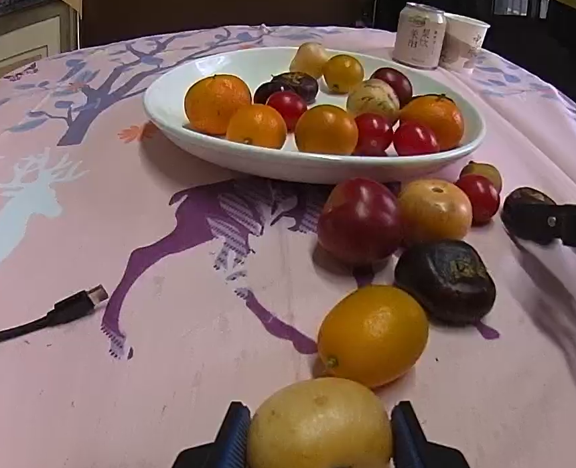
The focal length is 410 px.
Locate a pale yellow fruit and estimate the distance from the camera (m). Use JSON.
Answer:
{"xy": [321, 445], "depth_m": 0.091}

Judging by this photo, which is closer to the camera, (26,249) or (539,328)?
(539,328)

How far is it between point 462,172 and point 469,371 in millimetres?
152

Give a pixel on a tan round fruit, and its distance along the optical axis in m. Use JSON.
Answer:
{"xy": [435, 211], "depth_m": 0.197}

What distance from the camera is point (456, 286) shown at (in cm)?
16.6

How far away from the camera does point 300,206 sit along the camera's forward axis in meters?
0.24

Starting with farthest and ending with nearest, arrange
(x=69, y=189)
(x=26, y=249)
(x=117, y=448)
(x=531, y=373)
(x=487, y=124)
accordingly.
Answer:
(x=487, y=124) → (x=69, y=189) → (x=26, y=249) → (x=531, y=373) → (x=117, y=448)

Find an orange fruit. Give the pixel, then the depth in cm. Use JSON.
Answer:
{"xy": [372, 335], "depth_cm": 13.4}

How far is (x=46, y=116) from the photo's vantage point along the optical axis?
14.13 inches

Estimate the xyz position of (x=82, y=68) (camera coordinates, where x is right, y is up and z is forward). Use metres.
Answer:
(-0.277, 0.236, 0.479)

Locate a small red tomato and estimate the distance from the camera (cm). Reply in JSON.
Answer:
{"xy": [478, 199], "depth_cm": 22.5}

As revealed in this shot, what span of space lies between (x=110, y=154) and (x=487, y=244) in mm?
263

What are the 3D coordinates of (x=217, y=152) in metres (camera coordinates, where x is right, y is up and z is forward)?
(-0.039, 0.046, 0.222)

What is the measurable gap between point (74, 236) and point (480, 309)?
0.21 metres

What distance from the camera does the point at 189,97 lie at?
270 mm

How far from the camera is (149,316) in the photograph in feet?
0.56

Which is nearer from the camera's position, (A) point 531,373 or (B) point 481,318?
(A) point 531,373

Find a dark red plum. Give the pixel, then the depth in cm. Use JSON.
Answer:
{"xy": [361, 221], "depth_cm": 18.0}

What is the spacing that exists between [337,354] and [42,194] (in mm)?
225

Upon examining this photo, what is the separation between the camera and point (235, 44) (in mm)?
542

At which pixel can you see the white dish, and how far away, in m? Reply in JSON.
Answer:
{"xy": [190, 134], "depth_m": 0.223}

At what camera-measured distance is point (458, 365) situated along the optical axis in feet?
0.51

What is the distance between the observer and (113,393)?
13.8cm
